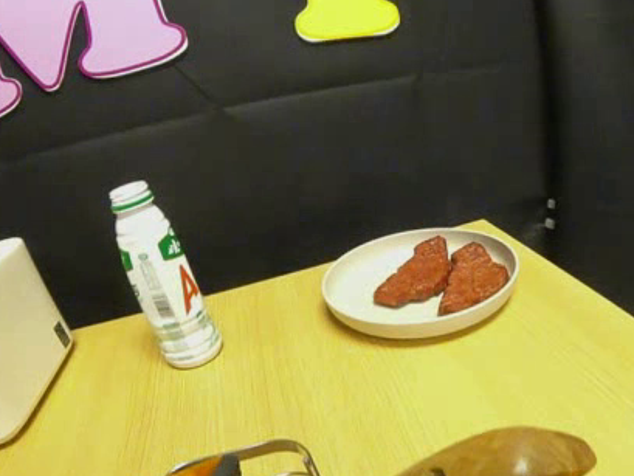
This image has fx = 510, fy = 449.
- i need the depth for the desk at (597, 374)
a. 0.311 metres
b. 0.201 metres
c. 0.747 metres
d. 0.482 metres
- a
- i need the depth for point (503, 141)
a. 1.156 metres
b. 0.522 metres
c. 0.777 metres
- c
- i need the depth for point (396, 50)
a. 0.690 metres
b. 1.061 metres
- a
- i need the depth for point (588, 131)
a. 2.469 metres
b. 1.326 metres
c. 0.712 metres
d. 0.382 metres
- c
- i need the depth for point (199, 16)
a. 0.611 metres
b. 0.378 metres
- a
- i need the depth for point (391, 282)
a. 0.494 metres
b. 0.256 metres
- a
